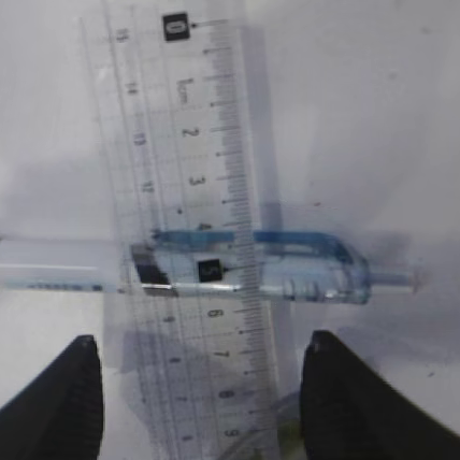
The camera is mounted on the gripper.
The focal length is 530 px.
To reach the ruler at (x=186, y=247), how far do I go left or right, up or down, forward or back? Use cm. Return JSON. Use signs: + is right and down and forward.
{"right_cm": -0.3, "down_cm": -2.2, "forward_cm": 0.7}

